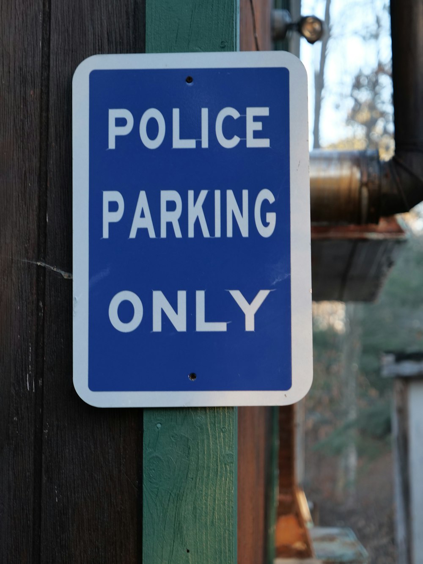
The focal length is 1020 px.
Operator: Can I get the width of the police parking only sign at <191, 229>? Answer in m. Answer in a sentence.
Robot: It measures about 0.30 metres.
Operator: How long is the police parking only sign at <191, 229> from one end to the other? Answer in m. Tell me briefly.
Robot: around 0.46 metres
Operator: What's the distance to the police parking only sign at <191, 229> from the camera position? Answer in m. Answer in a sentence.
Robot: The depth is 1.33 metres.
